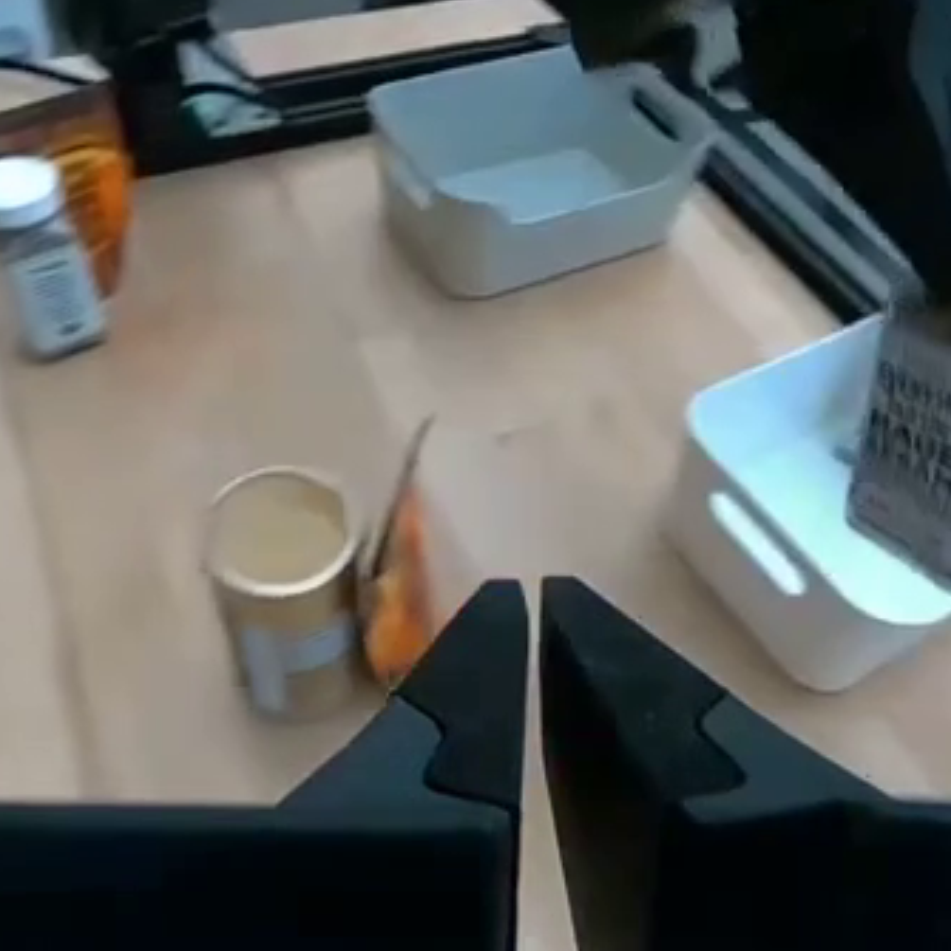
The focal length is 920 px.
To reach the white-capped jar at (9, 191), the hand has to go left.
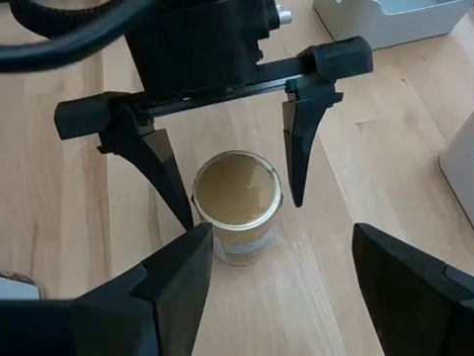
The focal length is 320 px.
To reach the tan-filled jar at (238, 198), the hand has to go left.
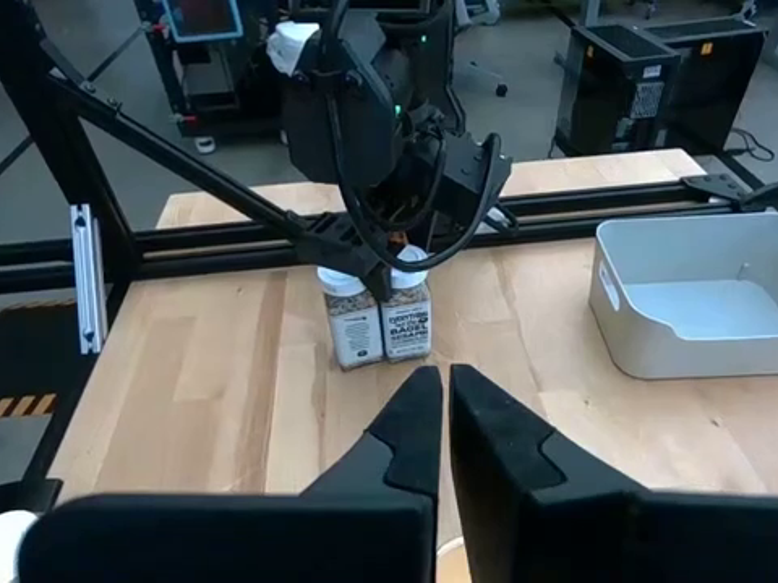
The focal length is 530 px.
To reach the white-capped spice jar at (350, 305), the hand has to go left.
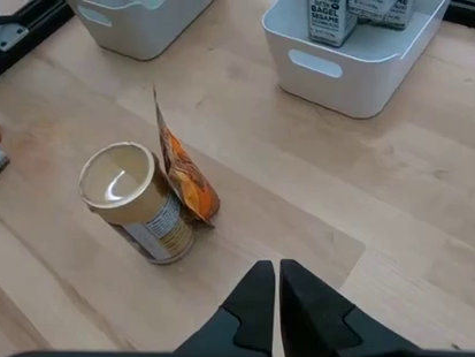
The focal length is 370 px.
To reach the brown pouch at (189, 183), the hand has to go left.
